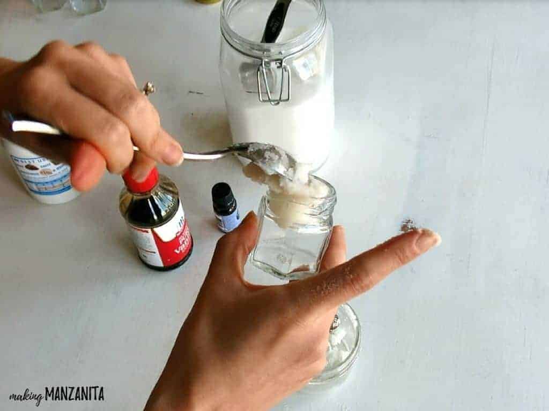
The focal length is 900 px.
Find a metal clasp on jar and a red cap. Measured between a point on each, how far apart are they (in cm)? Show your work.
Metal clasp on jar: pixel (266, 83), depth ≈ 82.9 cm
Red cap: pixel (143, 183), depth ≈ 79.1 cm
Gap in the image plane ≈ 14.4 cm
Depth gap = 82.9 - 79.1 = 3.8 cm
Straight-line distance = sqrt(gap in the image plane^2 + depth gap^2) = sqrt(14.4^2 + 3.8^2) = 14.9 cm
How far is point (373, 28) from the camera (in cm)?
104.7
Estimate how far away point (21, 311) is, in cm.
87.1
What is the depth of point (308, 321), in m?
0.69
